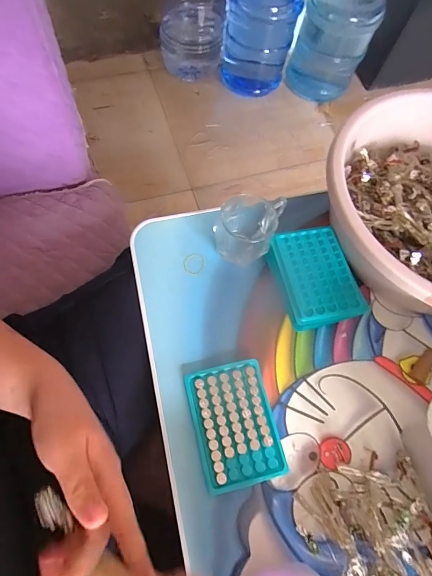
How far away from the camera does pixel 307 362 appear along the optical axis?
1.584 feet

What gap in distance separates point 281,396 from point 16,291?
418 mm

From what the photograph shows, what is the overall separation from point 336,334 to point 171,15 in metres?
1.269

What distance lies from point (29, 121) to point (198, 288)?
36.4 cm

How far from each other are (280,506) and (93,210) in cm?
51.3

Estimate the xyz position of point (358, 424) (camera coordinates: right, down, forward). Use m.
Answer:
(0.172, 0.164, 0.462)

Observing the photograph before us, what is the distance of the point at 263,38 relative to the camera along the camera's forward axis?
45.62 inches

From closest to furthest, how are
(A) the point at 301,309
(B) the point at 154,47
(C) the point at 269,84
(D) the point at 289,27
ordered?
(A) the point at 301,309, (D) the point at 289,27, (C) the point at 269,84, (B) the point at 154,47

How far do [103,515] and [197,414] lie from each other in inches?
8.41

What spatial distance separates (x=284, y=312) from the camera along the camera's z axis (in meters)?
0.491

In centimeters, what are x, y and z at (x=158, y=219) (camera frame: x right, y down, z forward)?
(-8.8, -10.6, 53.5)

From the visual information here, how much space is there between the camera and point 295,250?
48.8cm

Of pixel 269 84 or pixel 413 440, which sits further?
pixel 269 84

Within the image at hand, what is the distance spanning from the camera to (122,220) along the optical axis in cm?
62.0

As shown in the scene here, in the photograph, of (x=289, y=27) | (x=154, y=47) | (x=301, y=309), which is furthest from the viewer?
(x=154, y=47)

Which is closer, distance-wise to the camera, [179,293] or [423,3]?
[179,293]

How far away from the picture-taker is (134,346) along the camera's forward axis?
469 millimetres

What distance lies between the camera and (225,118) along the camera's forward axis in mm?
1286

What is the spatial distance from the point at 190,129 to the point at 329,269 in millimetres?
957

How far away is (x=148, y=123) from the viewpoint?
1.250 metres

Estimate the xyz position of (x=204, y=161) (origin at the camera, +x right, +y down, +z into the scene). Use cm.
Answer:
(-4.3, -44.9, 124.2)

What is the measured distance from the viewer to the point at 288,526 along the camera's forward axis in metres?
0.421
